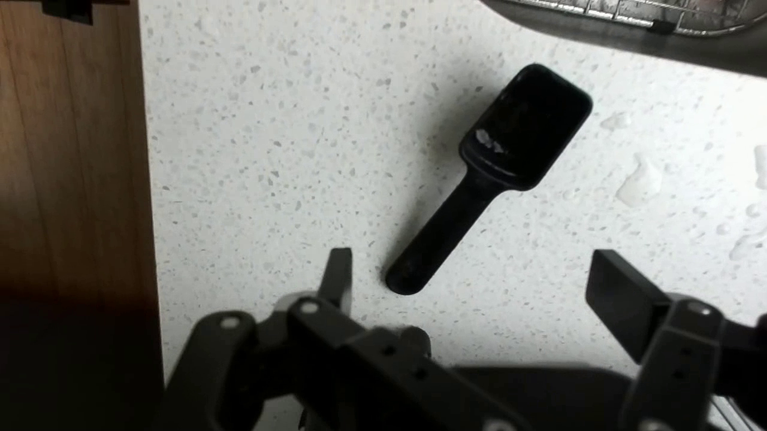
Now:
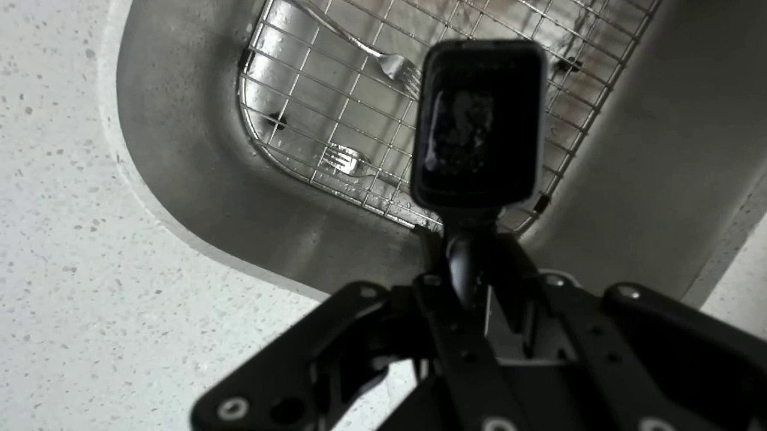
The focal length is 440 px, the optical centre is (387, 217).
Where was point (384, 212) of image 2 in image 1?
[614, 14]
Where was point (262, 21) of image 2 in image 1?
out of view
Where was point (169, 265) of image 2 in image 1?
[488, 51]
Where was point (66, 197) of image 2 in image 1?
out of view
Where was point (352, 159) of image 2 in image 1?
out of view
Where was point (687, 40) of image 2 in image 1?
out of view
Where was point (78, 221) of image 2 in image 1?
[384, 18]
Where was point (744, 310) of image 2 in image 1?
out of view
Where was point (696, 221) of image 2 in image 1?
out of view
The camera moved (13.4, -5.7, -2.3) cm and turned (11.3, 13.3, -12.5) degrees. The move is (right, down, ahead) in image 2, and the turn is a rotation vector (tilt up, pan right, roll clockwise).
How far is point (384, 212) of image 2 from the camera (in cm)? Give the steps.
In image 1: (614, 14)
Lens distortion: small
Without the rotation = (614, 14) rotated by (-11.3, -13.3, 12.5) degrees = (512, 159)
Shift in x = 512 - 384 = 128 px
Pixels from centre = 512 - 387 = 125 px
Depth = (focal length * move right - pixels from centre * move ahead) / shift = (440 * 13.4 - 125 * (-2.3)) / 128 = (5896 - (-287.5)) / 128 = 6183.5 / 128 = 48.3 cm
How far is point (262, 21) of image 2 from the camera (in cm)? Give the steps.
In image 1: out of view, so can't triangulate
Depth ≈ 42.2 cm
